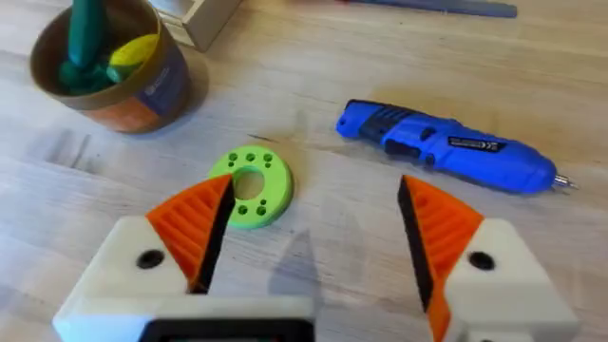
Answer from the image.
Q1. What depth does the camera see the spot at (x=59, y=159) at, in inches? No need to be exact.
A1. Maybe 17 in.

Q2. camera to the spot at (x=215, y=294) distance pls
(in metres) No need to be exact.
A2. The spot at (x=215, y=294) sits about 0.34 m away.

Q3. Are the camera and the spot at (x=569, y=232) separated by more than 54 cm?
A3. no

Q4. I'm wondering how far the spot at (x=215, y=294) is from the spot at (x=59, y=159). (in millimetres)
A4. ~264 mm

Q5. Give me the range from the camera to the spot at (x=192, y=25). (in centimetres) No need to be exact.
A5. About 42 cm from the camera.

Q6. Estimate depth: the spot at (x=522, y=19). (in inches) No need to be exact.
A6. I'd say 16 in.

